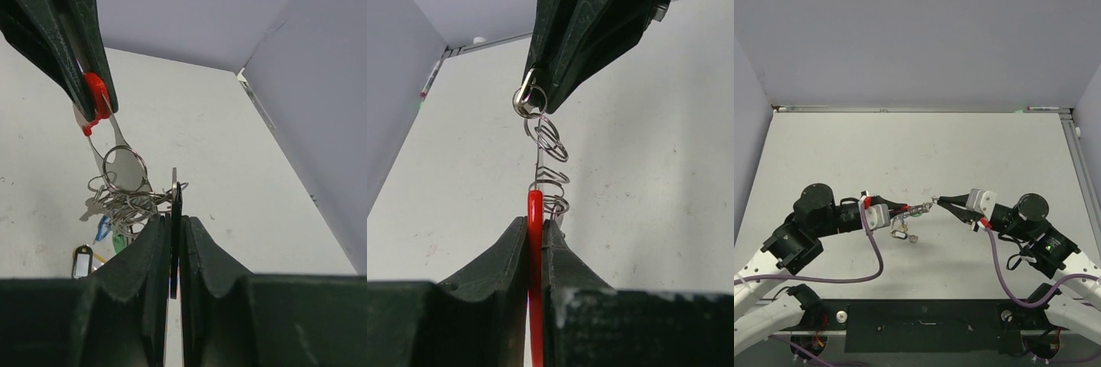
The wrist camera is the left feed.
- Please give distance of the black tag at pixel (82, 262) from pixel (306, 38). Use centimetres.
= 70.0
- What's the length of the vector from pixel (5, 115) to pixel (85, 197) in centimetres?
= 18.2
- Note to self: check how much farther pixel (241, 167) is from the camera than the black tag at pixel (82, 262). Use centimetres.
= 27.1
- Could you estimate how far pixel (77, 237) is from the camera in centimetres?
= 43.1
